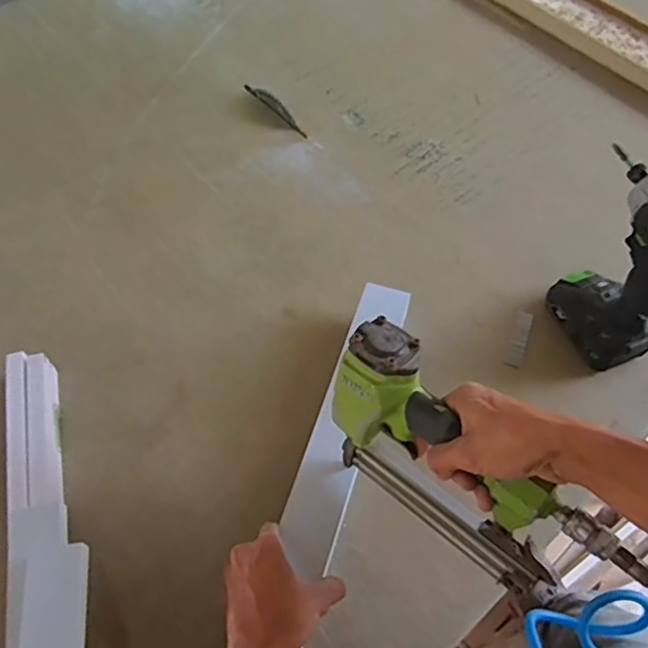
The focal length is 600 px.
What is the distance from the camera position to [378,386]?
1.593ft

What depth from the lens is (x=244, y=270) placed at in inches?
30.11

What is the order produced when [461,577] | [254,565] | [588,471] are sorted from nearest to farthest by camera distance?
[588,471] < [254,565] < [461,577]

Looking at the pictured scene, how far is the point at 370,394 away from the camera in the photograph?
489mm

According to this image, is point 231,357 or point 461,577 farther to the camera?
point 231,357

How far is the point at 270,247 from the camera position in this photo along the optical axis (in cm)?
78.7

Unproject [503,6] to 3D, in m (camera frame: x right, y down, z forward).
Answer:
(0.316, -0.560, 1.052)

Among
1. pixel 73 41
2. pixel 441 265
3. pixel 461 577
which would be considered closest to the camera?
pixel 461 577

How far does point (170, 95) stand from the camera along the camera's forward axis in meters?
0.93

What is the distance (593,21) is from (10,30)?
3.210 feet

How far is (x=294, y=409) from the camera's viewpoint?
69.1 centimetres

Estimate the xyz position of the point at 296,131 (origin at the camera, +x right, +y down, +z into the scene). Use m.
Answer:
(-0.042, -0.289, 0.898)

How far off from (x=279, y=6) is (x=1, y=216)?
23.27 inches

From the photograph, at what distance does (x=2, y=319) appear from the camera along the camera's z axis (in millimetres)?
728

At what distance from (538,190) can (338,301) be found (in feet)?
1.13

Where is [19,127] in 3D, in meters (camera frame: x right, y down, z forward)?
(-0.446, -0.287, 0.874)

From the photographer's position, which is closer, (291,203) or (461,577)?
(461,577)

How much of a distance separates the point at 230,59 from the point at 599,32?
24.31 inches

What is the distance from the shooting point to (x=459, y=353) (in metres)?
0.71

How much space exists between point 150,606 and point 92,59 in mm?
823

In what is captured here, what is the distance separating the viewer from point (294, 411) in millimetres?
690

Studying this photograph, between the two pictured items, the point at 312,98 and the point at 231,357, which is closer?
the point at 231,357

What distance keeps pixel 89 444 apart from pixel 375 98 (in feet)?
2.14
